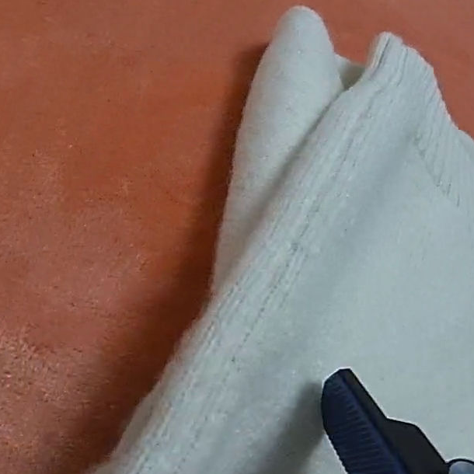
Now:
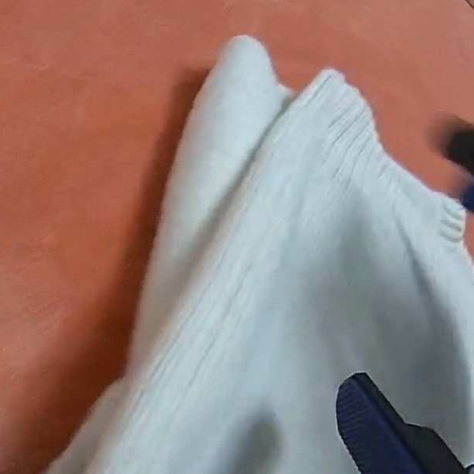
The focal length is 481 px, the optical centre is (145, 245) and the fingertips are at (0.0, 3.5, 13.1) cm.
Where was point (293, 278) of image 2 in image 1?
[358, 225]
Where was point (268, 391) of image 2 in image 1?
[335, 332]
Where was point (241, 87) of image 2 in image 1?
[300, 52]
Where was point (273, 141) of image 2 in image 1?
[335, 100]
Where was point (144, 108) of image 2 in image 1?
[206, 76]
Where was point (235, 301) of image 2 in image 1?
[301, 248]
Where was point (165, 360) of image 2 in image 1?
[232, 305]
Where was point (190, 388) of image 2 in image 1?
[255, 328]
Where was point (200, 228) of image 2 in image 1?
[270, 181]
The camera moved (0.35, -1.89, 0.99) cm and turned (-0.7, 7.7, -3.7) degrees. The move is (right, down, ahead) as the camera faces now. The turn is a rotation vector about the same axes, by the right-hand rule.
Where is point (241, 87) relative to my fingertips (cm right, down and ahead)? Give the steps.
In image 1: (300, 52)
Lens distortion: too large to triangulate
Depth ≈ 18.1 cm
Right of the camera ≈ 3.8 cm
Down from the camera ≈ -6.3 cm
From the fingertips = (right, down, depth) - fingertips = (3.8, -6.3, 18.1) - (0.0, 3.5, 13.1) = (3.8, -9.8, 5.0) cm
Would the fingertips close on that exact spot? no
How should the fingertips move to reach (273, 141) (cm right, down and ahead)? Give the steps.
In image 1: (335, 100)
Lens distortion: too large to triangulate
Depth ≈ 16.9 cm
Right of the camera ≈ 4.7 cm
Down from the camera ≈ -3.8 cm
From the fingertips = (right, down, depth) - fingertips = (4.7, -3.8, 16.9) - (0.0, 3.5, 13.1) = (4.7, -7.3, 3.8) cm
Would the fingertips close on that exact spot? no
